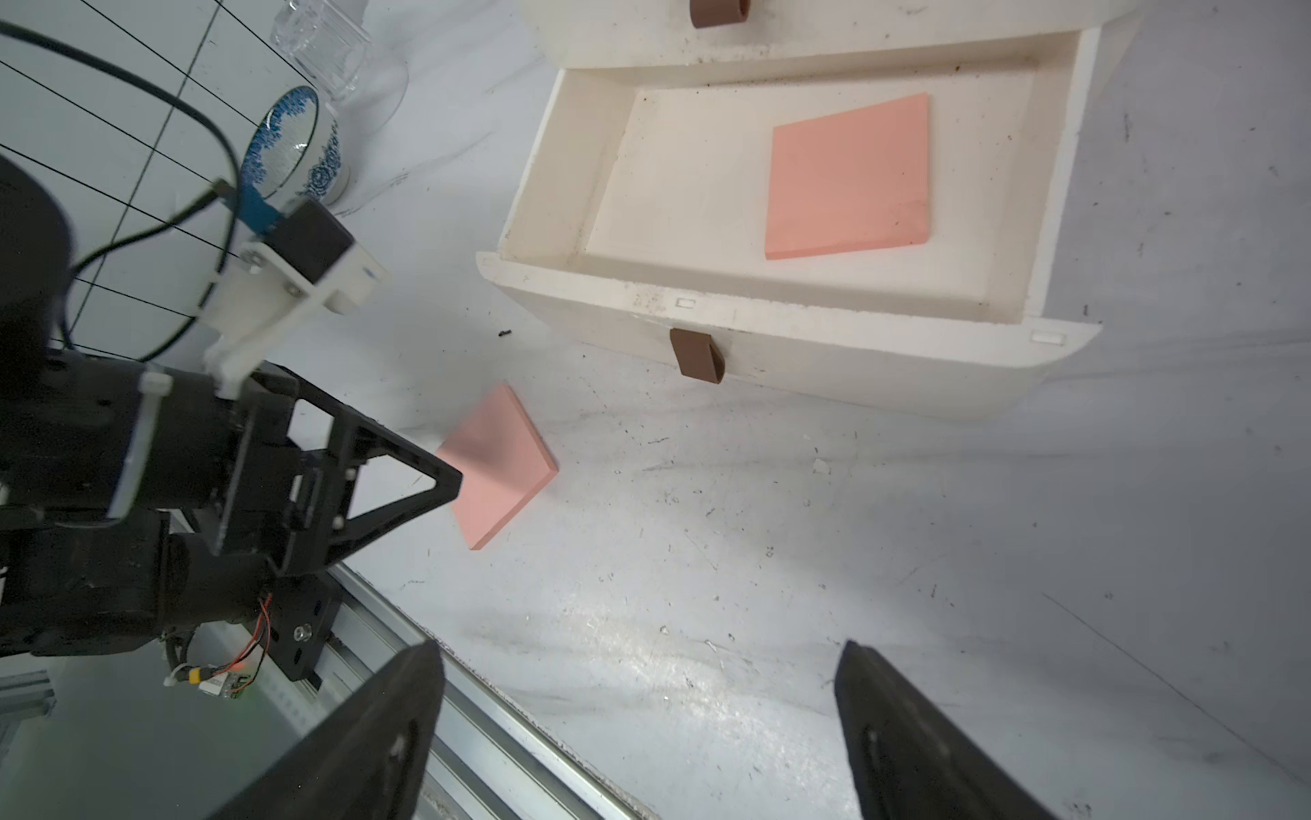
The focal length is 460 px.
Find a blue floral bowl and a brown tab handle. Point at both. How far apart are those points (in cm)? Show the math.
Blue floral bowl: pixel (311, 172), depth ≈ 43.7 cm
Brown tab handle: pixel (698, 357), depth ≈ 22.4 cm
Gap in the image plane ≈ 38.9 cm
Depth gap = 43.7 − 22.4 = 21.3 cm
Distance = √(gap in the image plane² + depth gap²) = √(38.9² + 21.3²) = 44.3 cm
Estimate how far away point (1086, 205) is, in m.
0.214
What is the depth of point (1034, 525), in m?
0.194
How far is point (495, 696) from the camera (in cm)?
27.8
